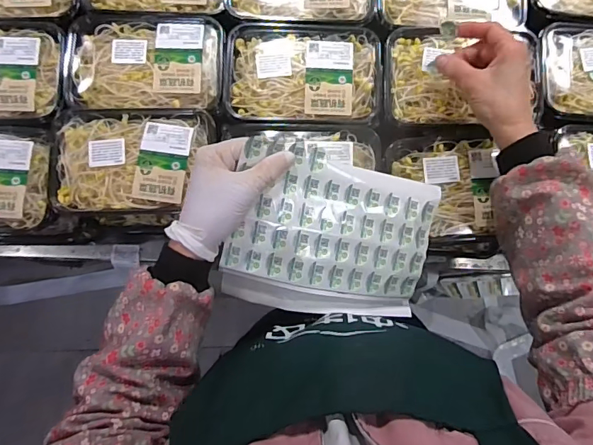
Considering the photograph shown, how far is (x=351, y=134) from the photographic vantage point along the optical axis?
525 mm

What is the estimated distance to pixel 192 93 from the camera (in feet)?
1.775

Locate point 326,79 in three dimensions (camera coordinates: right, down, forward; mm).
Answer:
(36, -168, 529)

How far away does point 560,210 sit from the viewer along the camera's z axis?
1.303 ft

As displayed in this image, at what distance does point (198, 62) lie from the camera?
541 millimetres

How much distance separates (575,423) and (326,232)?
0.249 m

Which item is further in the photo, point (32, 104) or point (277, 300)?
point (32, 104)

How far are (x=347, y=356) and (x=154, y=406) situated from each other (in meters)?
0.180

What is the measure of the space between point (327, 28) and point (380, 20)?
6.7 cm

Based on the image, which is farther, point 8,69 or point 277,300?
point 8,69

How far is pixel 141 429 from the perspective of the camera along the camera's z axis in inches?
15.44

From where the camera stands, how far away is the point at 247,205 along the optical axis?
1.345ft

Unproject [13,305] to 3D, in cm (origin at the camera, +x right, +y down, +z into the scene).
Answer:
(-91.1, 26.6, 149.6)

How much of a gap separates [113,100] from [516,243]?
0.476 meters

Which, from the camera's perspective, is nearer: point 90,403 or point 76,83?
point 90,403

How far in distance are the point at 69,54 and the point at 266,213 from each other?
32.9 centimetres

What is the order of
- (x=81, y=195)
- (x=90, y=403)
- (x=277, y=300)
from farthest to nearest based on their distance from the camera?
(x=81, y=195)
(x=277, y=300)
(x=90, y=403)

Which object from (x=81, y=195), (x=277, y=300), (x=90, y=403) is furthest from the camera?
(x=81, y=195)

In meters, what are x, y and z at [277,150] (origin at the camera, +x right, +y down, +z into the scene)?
(-0.017, -0.067, 0.419)

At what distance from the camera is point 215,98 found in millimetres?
545

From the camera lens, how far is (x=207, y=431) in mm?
318

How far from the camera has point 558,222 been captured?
0.399 metres

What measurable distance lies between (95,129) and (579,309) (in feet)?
1.752
